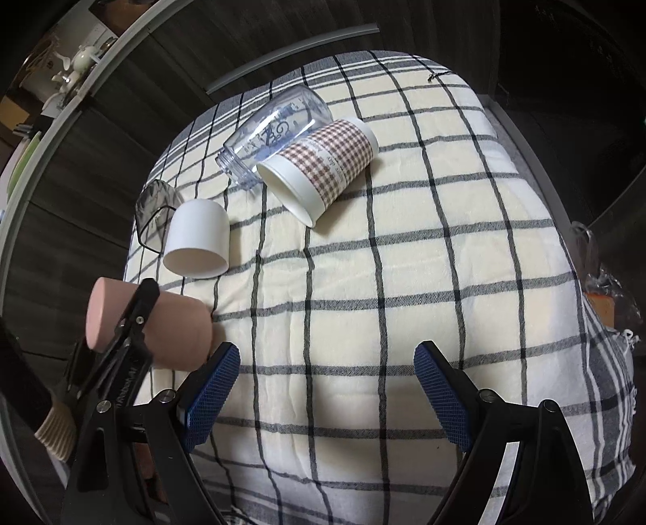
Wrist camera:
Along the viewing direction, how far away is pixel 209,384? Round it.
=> Approx. 0.08 m
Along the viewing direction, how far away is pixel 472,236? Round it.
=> Approx. 0.17 m
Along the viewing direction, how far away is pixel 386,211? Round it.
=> Approx. 0.21 m
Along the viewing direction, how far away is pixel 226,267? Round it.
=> Approx. 0.23 m
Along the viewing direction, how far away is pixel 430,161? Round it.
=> Approx. 0.20 m
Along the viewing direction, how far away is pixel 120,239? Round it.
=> Approx. 0.63 m
